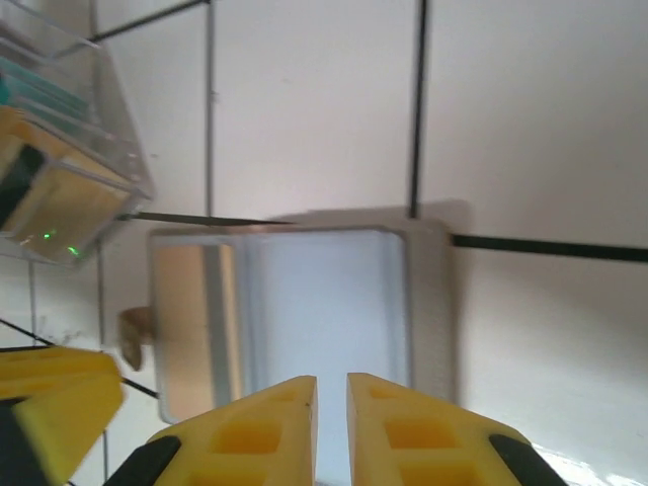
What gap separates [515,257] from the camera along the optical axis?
0.381 feet

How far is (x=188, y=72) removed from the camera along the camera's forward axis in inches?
7.38

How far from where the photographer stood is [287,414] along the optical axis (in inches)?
2.79

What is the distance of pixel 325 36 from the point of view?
5.73 inches

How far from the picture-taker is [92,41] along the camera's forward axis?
0.230 metres

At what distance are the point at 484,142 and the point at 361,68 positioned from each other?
51 mm

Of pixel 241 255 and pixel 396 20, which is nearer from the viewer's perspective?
pixel 396 20

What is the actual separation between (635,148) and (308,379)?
98 millimetres

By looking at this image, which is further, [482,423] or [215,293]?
[215,293]

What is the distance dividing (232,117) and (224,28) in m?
0.039

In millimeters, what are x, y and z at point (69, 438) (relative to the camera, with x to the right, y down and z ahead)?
(-92, 70, 144)

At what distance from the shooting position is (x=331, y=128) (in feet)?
0.483

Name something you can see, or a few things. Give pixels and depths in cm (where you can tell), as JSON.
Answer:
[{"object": "blue-grey panel", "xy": [324, 304], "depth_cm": 14.6}, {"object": "clear plastic box", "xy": [61, 112]}]

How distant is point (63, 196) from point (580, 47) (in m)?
0.222

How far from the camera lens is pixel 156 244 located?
0.677ft

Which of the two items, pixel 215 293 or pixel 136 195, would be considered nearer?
pixel 215 293

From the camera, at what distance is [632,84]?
0.323 ft

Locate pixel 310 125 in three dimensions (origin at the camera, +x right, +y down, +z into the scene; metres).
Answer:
(-0.005, -0.046, 0.152)
